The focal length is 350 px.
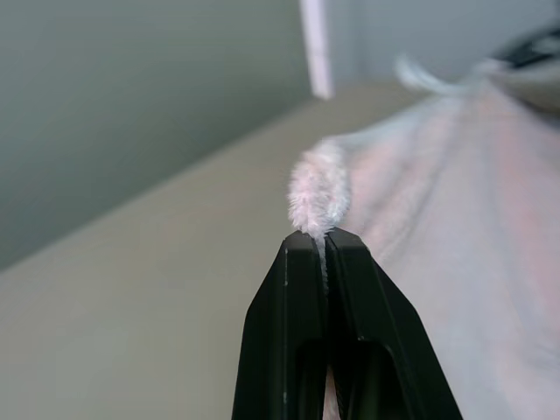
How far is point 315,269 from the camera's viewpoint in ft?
0.24

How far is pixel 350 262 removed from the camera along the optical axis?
73 millimetres

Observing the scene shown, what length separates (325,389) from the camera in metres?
0.06

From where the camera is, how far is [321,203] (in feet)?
0.32

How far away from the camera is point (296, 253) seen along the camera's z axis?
0.08 metres

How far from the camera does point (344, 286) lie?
6.8 centimetres

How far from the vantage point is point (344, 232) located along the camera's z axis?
3.48 inches

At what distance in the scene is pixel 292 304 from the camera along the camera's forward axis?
0.211ft
